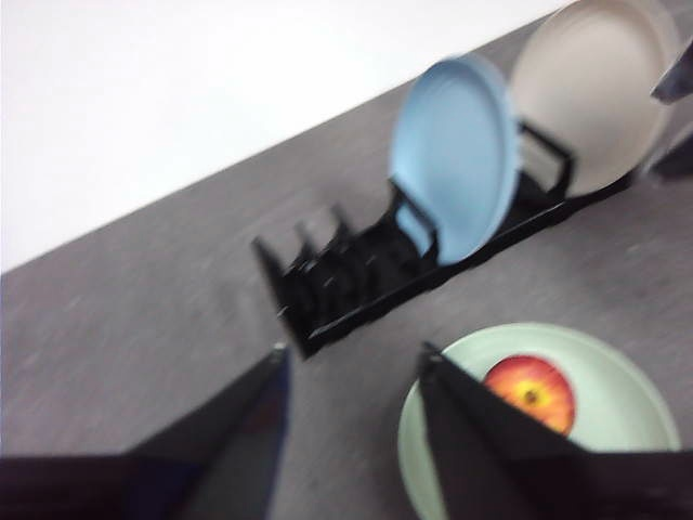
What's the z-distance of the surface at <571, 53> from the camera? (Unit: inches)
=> Estimated at 21.3 inches.
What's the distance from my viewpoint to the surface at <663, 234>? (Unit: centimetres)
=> Roughly 50.7 centimetres from the viewpoint.
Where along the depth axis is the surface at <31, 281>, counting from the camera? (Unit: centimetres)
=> The surface at <31, 281> sits about 73.5 centimetres away.
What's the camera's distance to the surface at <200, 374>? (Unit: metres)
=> Somewhere near 0.536 metres.
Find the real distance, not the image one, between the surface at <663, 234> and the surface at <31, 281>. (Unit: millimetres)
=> Straight line: 830 millimetres.
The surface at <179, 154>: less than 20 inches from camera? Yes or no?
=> no
